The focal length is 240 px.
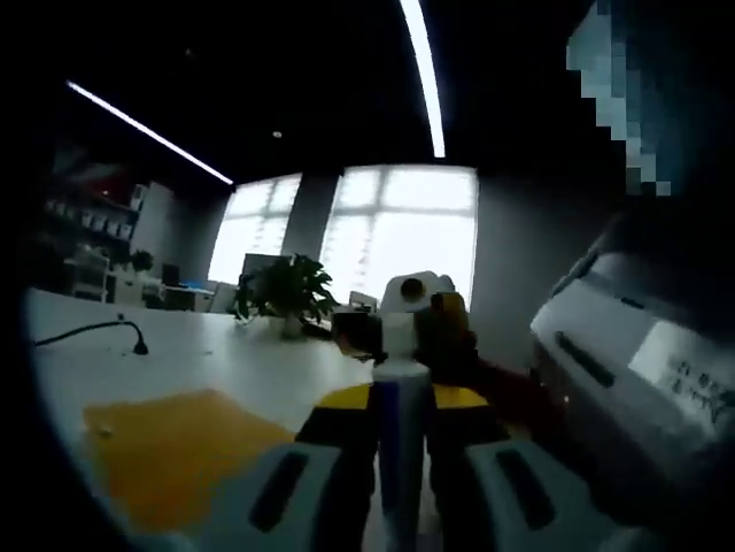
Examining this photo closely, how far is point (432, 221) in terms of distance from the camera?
9.215 ft

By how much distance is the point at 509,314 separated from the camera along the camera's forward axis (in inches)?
92.53

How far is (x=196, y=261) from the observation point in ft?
11.811

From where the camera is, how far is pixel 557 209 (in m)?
2.325

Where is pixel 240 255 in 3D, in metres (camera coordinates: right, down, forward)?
(-2.530, -0.456, 3.468)

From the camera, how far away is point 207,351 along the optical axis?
1.556ft

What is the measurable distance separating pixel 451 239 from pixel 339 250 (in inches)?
55.84

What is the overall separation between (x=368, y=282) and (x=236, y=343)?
7.403ft

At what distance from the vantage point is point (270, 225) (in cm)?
338.4

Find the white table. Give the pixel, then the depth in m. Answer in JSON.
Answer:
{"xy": [218, 366], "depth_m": 0.409}

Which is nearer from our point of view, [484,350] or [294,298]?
[294,298]

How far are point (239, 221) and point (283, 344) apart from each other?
390.0 centimetres

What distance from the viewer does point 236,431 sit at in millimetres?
184

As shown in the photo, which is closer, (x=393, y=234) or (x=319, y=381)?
(x=319, y=381)

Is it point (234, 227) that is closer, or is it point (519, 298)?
point (519, 298)

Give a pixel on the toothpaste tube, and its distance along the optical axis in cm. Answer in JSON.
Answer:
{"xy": [399, 443], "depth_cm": 9.1}

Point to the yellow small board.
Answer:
(172, 449)

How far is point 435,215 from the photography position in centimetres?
281.3

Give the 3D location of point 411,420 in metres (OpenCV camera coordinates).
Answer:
(0.009, 0.059, 0.091)

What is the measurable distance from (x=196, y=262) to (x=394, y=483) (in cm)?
521.3
